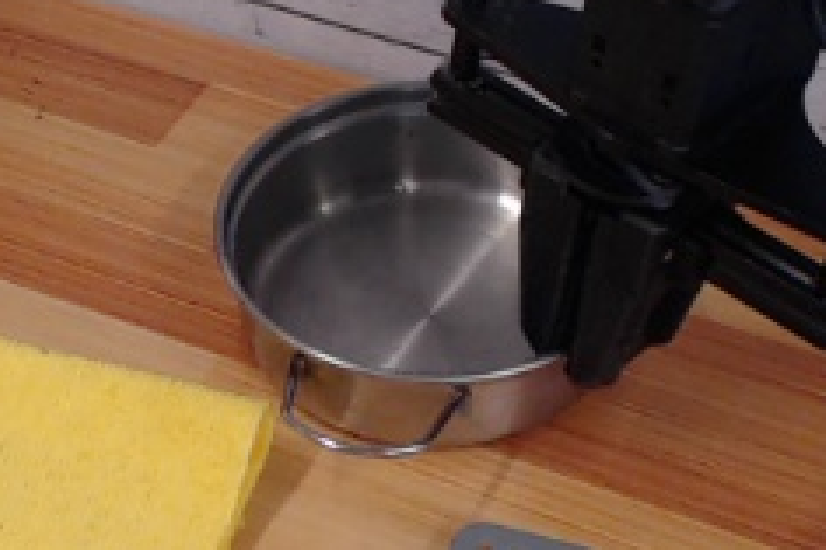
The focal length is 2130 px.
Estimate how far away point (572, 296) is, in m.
0.449
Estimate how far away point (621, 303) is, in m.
0.429
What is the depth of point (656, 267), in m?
0.416
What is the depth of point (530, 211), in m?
0.435
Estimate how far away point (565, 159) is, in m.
0.425
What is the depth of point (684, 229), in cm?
41.1
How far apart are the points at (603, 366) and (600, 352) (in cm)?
0.3
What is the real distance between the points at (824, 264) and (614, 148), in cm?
4.5
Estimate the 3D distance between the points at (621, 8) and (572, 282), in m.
0.070
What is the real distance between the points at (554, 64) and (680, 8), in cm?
4.3
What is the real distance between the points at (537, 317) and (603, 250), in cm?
2.0
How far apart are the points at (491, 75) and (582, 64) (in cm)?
4.4
